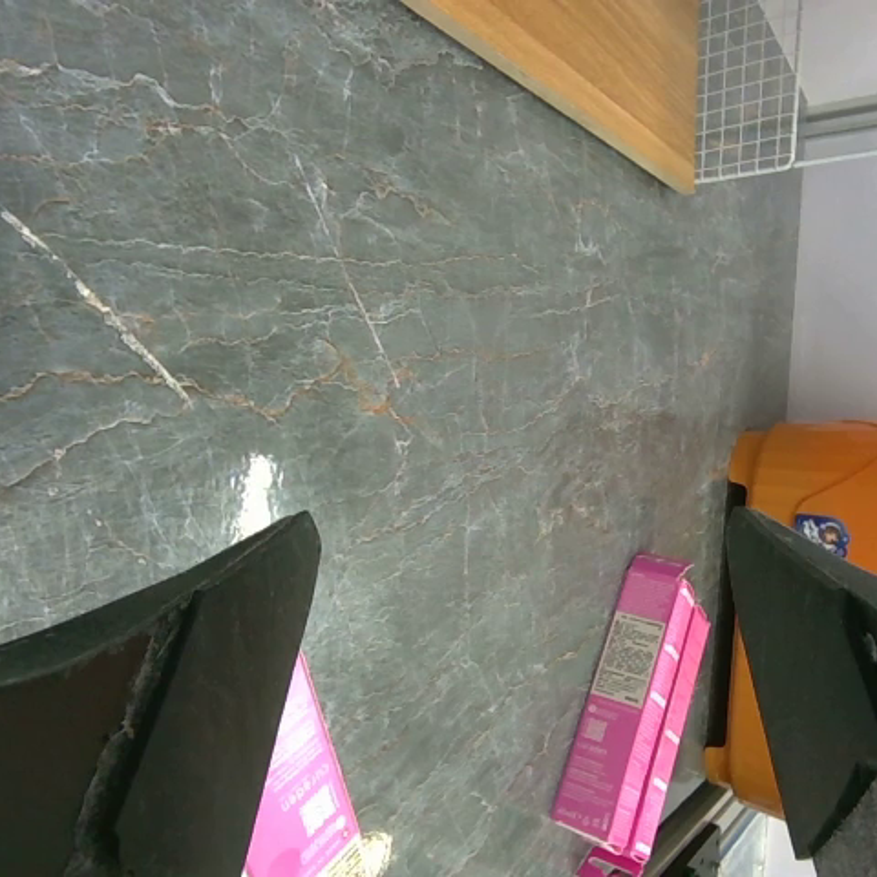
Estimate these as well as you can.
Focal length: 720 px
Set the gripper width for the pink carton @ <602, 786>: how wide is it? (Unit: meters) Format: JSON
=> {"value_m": 0.046}
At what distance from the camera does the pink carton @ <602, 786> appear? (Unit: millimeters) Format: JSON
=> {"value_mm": 408}
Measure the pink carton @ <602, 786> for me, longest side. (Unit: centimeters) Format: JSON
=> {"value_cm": 17.1}
